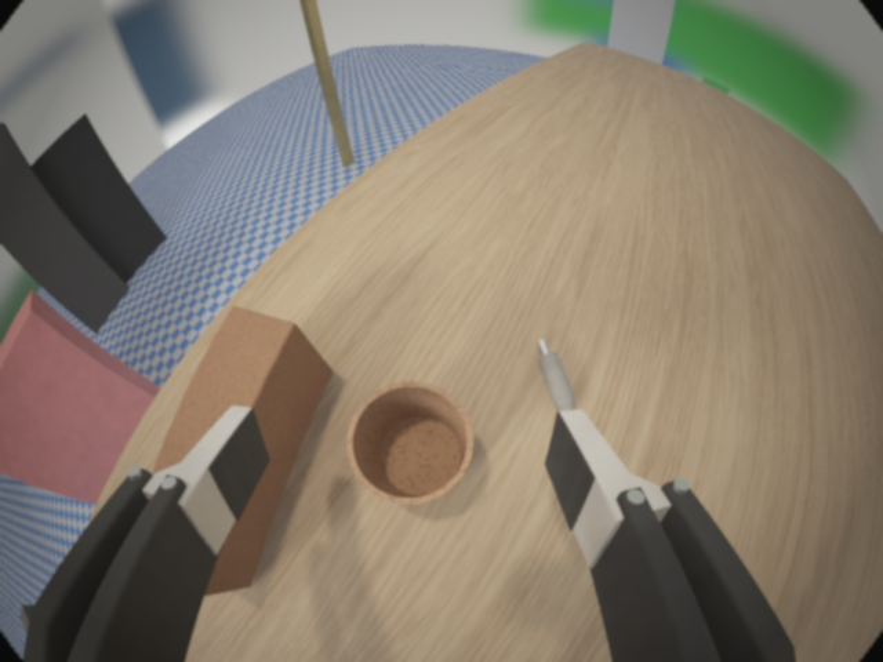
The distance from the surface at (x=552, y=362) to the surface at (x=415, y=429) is 0.080 meters.
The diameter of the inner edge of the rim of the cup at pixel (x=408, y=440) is 0.047 meters.
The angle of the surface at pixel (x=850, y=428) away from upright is 90 degrees.
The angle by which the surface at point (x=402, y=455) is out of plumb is 90 degrees.
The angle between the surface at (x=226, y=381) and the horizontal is 0 degrees.
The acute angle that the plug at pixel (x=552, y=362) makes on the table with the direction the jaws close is 78 degrees.
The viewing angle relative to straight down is 31 degrees.
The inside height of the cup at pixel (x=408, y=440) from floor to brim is 0.037 meters.
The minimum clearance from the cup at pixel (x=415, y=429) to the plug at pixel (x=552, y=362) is 0.051 meters.
